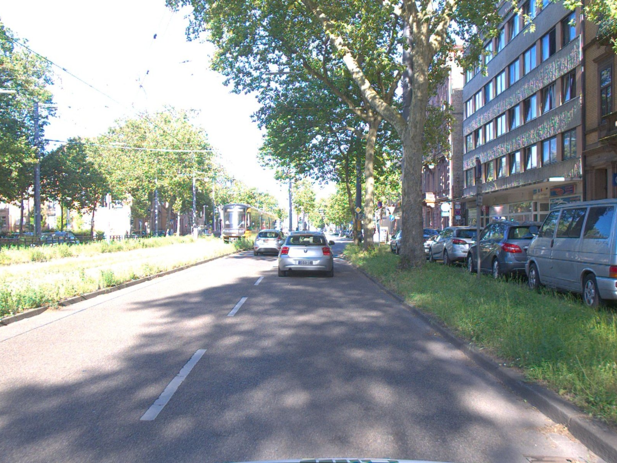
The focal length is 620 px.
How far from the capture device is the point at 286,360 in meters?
7.42

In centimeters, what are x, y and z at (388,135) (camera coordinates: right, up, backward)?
(478, 547, -3697)

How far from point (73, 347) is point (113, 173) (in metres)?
63.4

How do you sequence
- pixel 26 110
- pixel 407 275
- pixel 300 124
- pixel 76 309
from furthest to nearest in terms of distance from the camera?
pixel 26 110
pixel 300 124
pixel 407 275
pixel 76 309

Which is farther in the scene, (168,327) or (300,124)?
(300,124)

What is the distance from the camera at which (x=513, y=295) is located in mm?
10434

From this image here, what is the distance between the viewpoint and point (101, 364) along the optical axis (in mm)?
7085

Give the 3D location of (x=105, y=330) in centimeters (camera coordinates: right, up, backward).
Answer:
(-305, -141, -939)

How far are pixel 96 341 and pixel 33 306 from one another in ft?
10.4

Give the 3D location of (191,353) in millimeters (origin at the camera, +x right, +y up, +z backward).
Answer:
(-1451, -1446, -7785)

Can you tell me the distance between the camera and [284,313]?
1156cm

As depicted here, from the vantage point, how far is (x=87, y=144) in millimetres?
67617

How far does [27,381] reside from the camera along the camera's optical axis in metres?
6.37

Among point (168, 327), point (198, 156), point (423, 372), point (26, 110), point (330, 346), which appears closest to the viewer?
point (423, 372)

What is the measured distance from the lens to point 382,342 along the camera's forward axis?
8730 millimetres

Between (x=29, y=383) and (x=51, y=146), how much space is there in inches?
2175

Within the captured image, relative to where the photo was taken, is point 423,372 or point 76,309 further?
point 76,309

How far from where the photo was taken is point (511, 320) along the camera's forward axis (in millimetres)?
8551

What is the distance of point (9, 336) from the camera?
889cm

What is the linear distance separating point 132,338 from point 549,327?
5.53 m

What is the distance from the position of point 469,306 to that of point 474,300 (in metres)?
0.58

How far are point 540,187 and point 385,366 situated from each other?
97.3 feet

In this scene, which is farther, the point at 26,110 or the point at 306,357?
the point at 26,110
